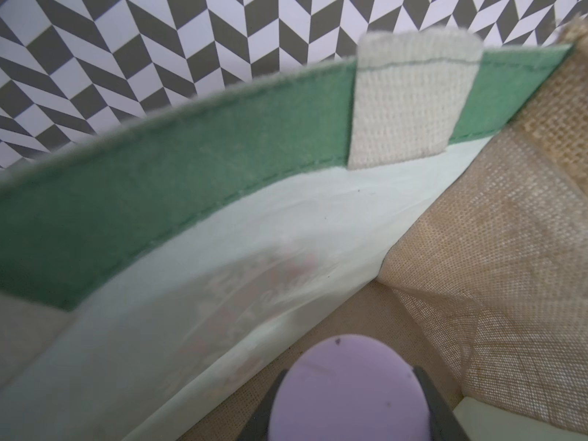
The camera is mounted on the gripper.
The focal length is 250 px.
**Question:** Range to the point at (171, 248), in mm?
**Answer:** 67

**Question:** How far off is the point at (311, 389) from whoever took this picture, in mm?
**Answer:** 72

**Question:** Work out whether the point at (114, 65) or the point at (517, 124) is the more distant one.
**Answer:** point at (114, 65)

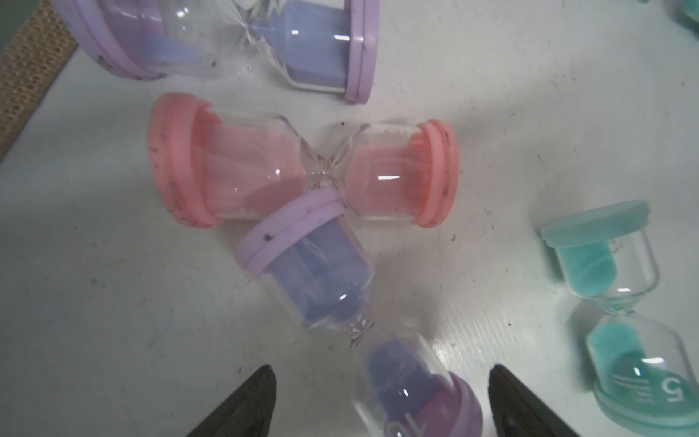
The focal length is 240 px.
**Question:** Range to the point at (447, 217), in mm?
**Answer:** 138

**Question:** How far off is the point at (280, 215) from whoever took this picture, in mm?
**Answer:** 84

**Question:** Work out whether the point at (125, 396) or the point at (545, 274) is the more distant one.
**Answer:** point at (545, 274)

